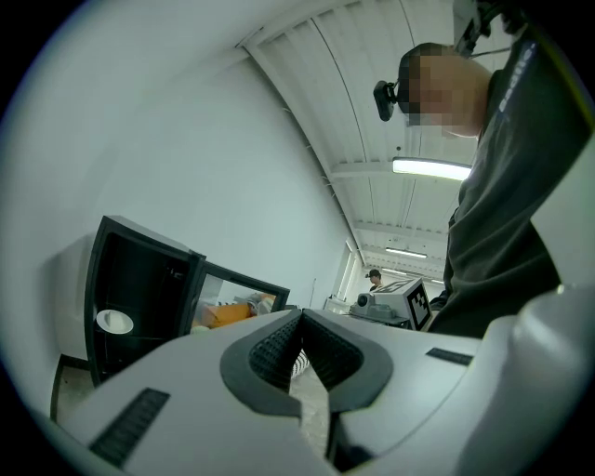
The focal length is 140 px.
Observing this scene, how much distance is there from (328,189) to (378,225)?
190.2 centimetres

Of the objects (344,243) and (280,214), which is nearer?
(280,214)

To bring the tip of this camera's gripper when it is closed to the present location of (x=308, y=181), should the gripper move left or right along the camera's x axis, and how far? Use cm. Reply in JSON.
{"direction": "right", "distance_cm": 12.2}

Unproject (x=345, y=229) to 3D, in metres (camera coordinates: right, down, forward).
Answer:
(1.216, -0.238, 3.591)

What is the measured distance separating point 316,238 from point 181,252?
2058mm

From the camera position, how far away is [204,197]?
2.866 ft

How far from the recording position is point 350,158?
6.464 feet

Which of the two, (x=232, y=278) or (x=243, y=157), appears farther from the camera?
(x=243, y=157)

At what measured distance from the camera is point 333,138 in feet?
5.711

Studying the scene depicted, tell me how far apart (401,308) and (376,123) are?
2053 mm

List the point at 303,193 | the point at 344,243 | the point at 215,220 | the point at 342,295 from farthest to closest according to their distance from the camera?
the point at 342,295 → the point at 344,243 → the point at 303,193 → the point at 215,220

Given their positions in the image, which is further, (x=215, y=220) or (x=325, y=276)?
(x=325, y=276)

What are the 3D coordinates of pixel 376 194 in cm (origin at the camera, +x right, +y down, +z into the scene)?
(153.7, -86.1, 250.6)

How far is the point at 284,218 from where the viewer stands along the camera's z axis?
5.324 feet

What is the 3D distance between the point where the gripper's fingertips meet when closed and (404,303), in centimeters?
12.3

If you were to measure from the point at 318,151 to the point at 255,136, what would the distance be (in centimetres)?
101.8

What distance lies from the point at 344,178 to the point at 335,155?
1.706ft

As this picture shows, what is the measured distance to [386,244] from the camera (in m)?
4.160

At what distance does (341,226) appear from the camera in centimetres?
331.2

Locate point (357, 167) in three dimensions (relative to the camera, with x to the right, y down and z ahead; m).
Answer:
(0.909, -1.102, 1.968)

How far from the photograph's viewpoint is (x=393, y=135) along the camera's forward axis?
1.333 m

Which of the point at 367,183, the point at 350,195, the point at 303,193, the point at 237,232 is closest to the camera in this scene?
the point at 237,232

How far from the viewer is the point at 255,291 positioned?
1.735ft

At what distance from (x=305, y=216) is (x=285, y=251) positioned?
613 millimetres

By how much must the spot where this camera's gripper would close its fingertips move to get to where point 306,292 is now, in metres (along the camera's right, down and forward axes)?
(0.112, 0.864, 2.166)

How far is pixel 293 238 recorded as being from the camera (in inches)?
71.51

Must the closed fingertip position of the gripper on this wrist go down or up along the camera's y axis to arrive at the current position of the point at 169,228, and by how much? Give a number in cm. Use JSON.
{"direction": "up", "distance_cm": 11.6}
